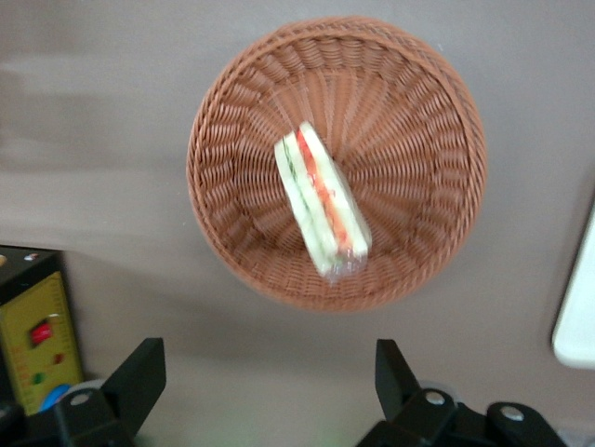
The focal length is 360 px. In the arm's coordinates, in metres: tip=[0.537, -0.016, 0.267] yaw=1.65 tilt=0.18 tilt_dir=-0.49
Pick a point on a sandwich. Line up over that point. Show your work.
Sandwich: at (333, 227)
Going straight down, the gripper lands at: (303, 227)
Error right in the picture: about 0.025 m
Error up in the picture: about 0.003 m
Picture right, in the arm's axes = (cos(yaw), sin(yaw)) = (cos(1.65), sin(1.65)) = (-0.079, 0.997)
Picture up, in the arm's axes = (-sin(yaw), cos(yaw)) = (-0.997, -0.079)
Move = error right * picture right + error up * picture up = 0.025 * (-0.079, 0.997) + 0.003 * (-0.997, -0.079) = (-0.005, 0.025) m
Target = tip + move = (0.537, -0.016) + (-0.005, 0.025) = (0.532, 0.009) m
Distance to move = sqrt((-0.005)^2 + 0.025^2) = 0.025 m
Lined up before moving (within 0.02 m)? 0.025 >= 0.02, so no
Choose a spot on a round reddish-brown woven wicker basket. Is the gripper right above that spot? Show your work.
Round reddish-brown woven wicker basket: at (391, 111)
Going straight down, the gripper lands at: (303, 227)
Error right in the picture: about 0.083 m
Error up in the picture: about 0.099 m
Picture right, in the arm's axes = (cos(yaw), sin(yaw)) = (cos(1.65), sin(1.65)) = (-0.079, 0.997)
Picture up, in the arm's axes = (-sin(yaw), cos(yaw)) = (-0.997, -0.079)
Move = error right * picture right + error up * picture up = 0.083 * (-0.079, 0.997) + 0.099 * (-0.997, -0.079) = (-0.105, 0.075) m
Target = tip + move = (0.537, -0.016) + (-0.105, 0.075) = (0.432, 0.059) m
Distance to move = sqrt((-0.105)^2 + 0.075^2) = 0.129 m
Lined up (within 0.02 m)? 0.129 >= 0.02, so no
